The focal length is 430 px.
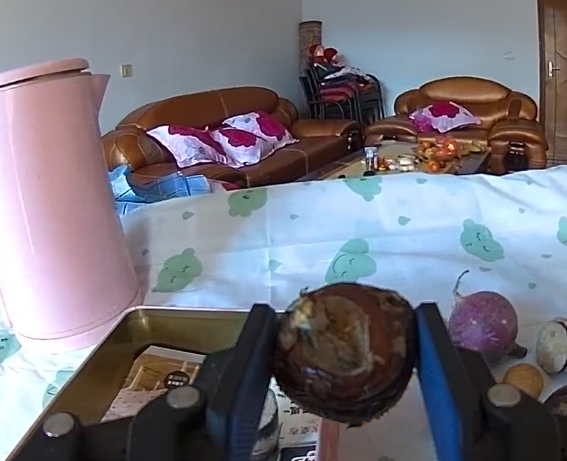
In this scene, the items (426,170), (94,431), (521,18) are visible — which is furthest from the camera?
(521,18)

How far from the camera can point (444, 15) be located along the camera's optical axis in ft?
12.253

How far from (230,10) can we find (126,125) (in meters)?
1.649

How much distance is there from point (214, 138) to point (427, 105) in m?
2.107

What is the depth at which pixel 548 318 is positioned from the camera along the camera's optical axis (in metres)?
0.285

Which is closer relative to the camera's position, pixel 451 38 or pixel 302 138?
pixel 302 138

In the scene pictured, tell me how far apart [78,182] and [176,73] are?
122.42 inches

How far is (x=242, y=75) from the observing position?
377.4 centimetres

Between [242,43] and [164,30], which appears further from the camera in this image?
[242,43]

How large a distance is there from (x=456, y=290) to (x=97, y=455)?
33.7cm

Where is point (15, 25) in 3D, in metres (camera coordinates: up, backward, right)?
(1.143, -1.939, -1.625)

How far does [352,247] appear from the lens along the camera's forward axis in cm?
43.3

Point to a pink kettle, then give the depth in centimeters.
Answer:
[35,205], 29.7 centimeters

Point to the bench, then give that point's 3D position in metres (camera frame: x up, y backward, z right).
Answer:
(286, 233), at (-0.003, -0.449, 0.004)

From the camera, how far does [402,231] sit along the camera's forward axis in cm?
44.4

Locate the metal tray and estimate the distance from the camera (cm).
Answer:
[126, 338], 28.4 cm

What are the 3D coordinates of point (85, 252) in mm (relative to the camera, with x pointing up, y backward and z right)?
(-20, -328, -165)

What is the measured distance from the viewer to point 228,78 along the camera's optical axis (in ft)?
11.845

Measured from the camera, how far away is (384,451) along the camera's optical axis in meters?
0.206

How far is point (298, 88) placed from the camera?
4530 millimetres

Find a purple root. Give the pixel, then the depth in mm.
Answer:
[484, 324], 239 mm
